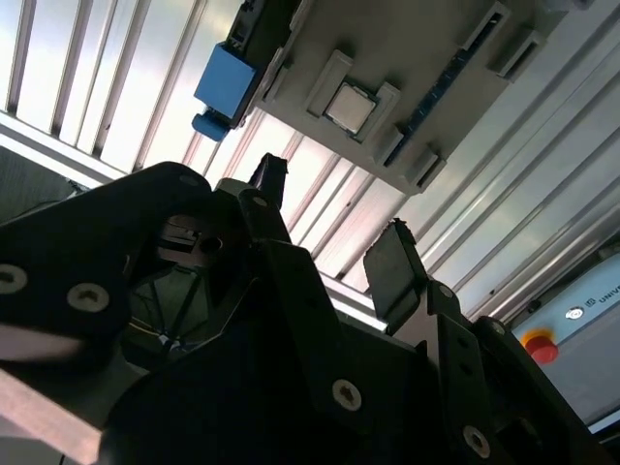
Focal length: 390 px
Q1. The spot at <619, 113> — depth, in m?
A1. Roughly 0.328 meters from the viewpoint.

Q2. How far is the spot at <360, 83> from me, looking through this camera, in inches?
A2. The camera is 12.5 inches from the spot at <360, 83>.

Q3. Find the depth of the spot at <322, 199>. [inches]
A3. About 15.1 inches from the camera.

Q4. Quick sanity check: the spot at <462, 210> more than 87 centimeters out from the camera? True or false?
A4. false

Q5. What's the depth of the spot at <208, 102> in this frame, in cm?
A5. I'd say 18.2 centimeters.

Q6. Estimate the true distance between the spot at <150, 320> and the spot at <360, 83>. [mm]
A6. They're about 1484 millimeters apart.

